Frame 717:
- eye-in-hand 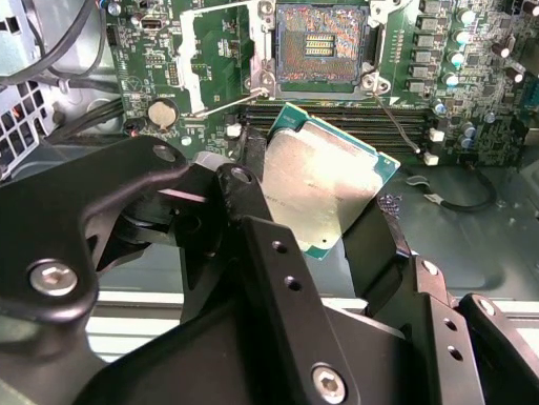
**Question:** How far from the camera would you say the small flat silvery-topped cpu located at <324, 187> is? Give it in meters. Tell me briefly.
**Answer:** About 0.145 meters.

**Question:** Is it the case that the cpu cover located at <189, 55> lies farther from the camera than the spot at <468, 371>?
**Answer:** Yes.

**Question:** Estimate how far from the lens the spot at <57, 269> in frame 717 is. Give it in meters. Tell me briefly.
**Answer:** The depth is 0.066 meters.

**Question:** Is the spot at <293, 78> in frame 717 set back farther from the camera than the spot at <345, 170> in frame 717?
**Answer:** Yes.

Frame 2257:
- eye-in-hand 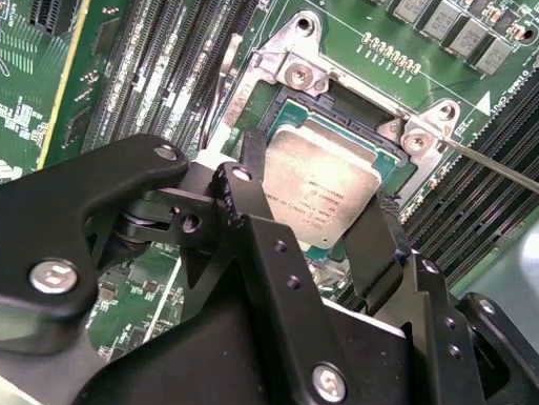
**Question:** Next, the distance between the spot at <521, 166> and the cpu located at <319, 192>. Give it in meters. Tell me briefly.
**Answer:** My estimate is 0.076 meters.

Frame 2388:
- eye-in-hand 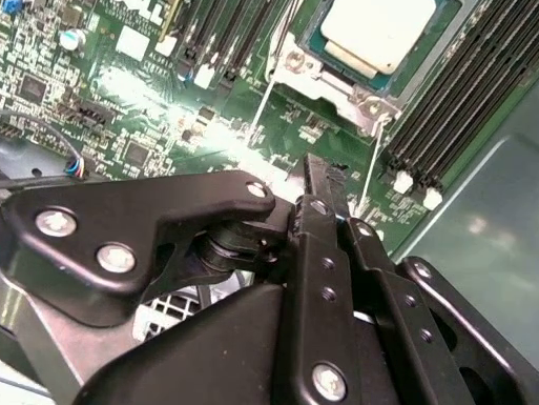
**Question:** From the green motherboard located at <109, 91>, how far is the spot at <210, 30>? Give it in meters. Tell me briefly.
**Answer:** ~0.061 meters

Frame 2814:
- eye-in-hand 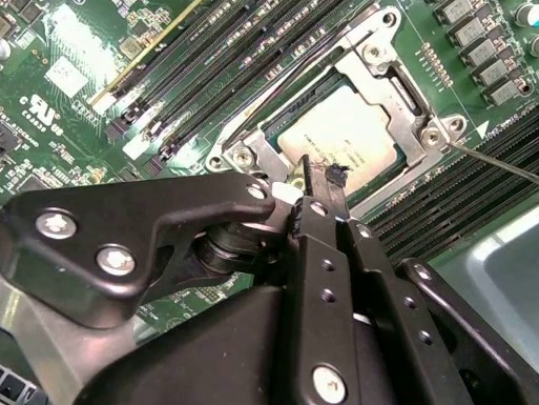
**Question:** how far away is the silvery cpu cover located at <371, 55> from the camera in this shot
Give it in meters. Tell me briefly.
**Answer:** It's about 0.165 meters away.

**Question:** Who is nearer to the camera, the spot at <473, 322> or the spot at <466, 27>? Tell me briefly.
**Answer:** The spot at <473, 322>.

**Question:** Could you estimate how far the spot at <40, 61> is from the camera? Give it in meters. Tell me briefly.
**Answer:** 0.171 meters.

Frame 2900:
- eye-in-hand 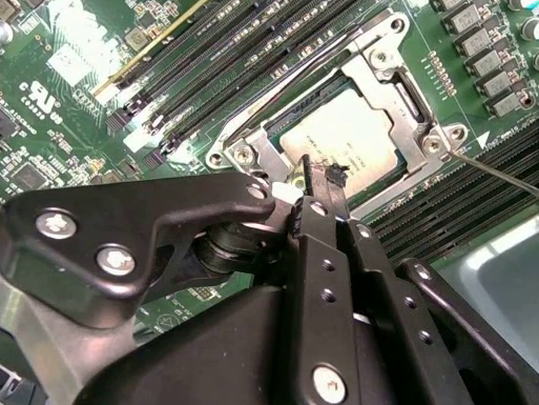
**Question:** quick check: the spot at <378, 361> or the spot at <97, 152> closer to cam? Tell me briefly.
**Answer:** The spot at <378, 361>, it seems.

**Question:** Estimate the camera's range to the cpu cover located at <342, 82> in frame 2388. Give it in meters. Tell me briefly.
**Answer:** Somewhere near 0.205 meters.

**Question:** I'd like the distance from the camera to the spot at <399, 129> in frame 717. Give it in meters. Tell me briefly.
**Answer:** I'd estimate 0.307 meters.

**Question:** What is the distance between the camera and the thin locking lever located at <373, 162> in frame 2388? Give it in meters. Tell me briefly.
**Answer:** 0.230 meters, roughly.

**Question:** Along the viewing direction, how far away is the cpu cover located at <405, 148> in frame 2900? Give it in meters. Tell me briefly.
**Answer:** Roughly 0.180 meters from the viewpoint.

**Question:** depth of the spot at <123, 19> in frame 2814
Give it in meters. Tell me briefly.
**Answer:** About 0.164 meters from the camera.

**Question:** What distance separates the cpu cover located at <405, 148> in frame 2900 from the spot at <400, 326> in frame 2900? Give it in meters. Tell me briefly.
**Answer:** About 0.112 meters.

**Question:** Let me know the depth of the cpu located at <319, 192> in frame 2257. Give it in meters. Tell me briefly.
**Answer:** Close to 0.148 meters.

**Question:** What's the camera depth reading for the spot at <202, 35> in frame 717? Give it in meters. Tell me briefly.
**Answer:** Its depth is about 0.280 meters.

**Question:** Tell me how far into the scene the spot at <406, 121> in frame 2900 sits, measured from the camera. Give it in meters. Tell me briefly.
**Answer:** Roughly 0.175 meters.

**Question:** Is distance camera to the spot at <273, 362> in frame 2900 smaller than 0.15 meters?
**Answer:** Yes.

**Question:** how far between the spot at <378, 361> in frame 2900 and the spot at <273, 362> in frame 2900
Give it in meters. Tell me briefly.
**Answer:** 0.025 meters

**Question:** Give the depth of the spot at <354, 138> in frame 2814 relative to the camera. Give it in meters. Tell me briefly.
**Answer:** 0.179 meters.

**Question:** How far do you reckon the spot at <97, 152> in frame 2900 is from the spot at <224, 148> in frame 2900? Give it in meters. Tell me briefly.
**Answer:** approx 0.057 meters

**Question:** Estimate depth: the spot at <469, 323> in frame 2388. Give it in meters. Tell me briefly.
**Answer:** 0.104 meters.

